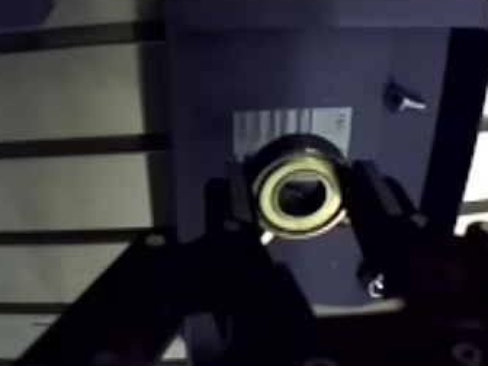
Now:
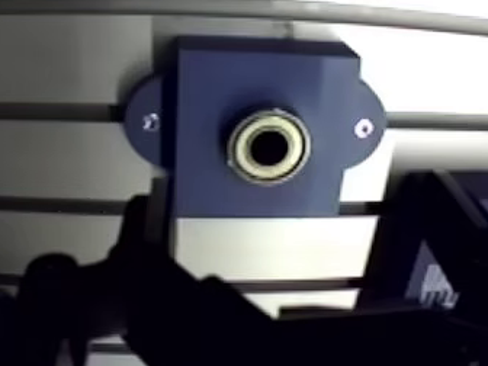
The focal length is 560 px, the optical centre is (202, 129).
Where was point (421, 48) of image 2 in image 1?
out of view
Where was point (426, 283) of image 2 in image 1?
[240, 143]
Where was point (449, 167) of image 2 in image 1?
out of view
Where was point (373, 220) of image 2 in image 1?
[134, 48]
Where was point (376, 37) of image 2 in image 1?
out of view
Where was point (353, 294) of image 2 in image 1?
[144, 160]
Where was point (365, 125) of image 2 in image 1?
out of view
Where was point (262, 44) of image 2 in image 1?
out of view
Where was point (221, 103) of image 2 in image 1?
out of view
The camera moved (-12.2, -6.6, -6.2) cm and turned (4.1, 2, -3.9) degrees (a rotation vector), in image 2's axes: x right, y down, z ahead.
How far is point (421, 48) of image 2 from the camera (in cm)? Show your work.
Same point in image 1: out of view, so can't triangulate
Depth ≈ 24.5 cm
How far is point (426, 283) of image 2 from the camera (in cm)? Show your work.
Same point in image 1: (240, 143)
Lens distortion: too large to triangulate
Depth ≈ 29.5 cm
